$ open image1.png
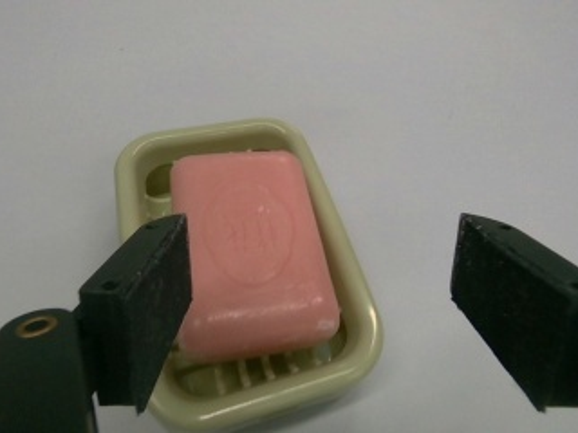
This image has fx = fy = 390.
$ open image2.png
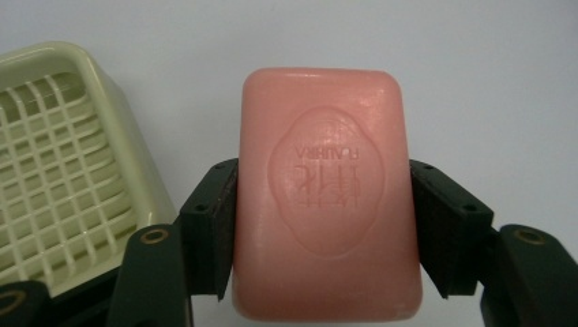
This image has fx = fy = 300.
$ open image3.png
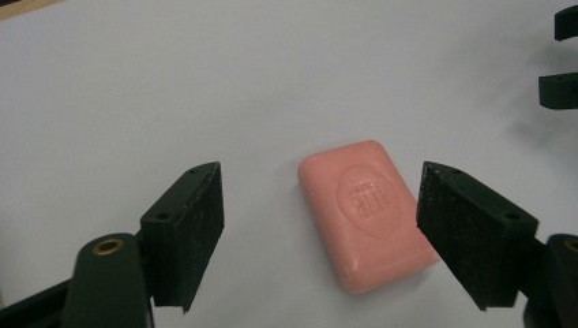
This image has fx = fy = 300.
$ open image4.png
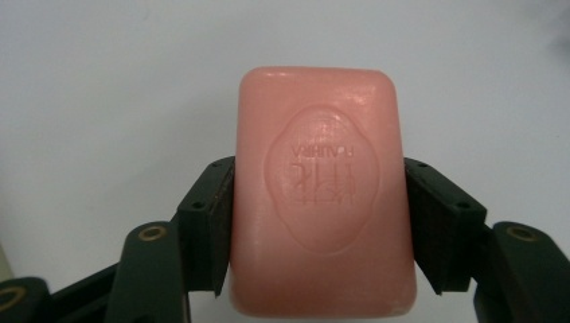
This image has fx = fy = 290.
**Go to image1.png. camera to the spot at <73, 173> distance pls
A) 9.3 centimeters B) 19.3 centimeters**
B

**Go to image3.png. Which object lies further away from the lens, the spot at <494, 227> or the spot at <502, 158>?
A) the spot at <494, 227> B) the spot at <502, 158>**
B

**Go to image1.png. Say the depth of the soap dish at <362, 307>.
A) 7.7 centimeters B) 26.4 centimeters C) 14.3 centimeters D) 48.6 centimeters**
C

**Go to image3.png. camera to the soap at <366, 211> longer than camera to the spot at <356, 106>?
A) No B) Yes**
A

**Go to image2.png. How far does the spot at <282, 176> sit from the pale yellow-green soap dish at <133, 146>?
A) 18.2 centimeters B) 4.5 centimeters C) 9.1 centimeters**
C

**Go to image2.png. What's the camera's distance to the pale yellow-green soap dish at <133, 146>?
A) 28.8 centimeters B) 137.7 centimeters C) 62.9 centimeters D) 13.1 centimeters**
D

